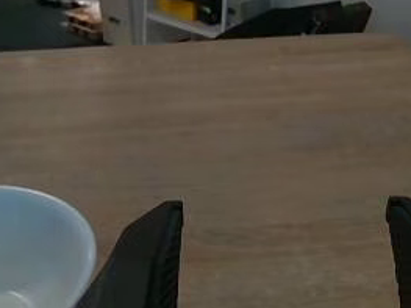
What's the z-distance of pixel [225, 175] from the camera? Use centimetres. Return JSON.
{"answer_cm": 45.6}
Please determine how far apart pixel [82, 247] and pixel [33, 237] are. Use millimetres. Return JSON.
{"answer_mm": 33}
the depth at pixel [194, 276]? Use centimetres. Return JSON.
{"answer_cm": 34.9}
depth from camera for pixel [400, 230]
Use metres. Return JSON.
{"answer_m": 0.104}
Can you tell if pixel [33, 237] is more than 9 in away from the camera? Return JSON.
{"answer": true}
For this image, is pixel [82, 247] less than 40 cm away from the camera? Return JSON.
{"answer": true}
